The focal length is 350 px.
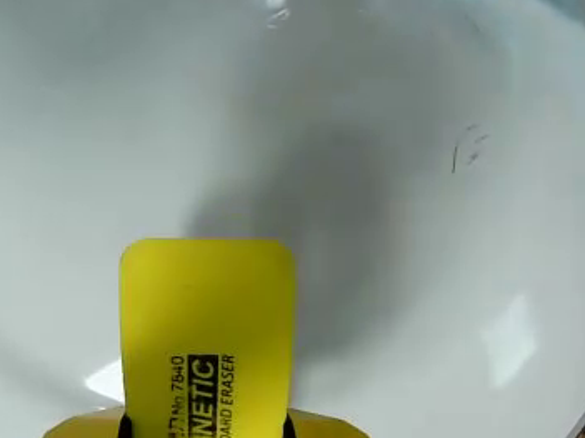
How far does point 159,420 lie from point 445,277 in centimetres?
15.6

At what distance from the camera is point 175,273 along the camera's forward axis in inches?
3.30

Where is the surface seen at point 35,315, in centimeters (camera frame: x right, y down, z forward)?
(-12.4, 4.6, 13.4)

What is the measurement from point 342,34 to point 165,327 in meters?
0.18

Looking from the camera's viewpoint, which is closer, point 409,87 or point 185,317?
point 185,317

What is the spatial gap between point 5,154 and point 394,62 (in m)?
0.23

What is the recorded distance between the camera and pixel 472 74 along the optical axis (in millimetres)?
202

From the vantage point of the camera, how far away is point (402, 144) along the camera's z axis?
7.14 inches

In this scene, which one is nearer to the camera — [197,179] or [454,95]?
[197,179]

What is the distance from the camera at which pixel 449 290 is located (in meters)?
0.18

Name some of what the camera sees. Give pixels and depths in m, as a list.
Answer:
- eraser (207, 312): 0.084 m

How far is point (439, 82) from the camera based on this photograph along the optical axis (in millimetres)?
194

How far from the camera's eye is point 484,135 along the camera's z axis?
0.20 metres

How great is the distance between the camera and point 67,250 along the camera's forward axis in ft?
0.46

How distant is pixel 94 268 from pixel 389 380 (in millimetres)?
157

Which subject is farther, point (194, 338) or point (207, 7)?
point (207, 7)

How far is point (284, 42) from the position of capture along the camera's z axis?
177 millimetres

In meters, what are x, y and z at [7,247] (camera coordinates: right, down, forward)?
(-0.143, 0.011, 0.135)
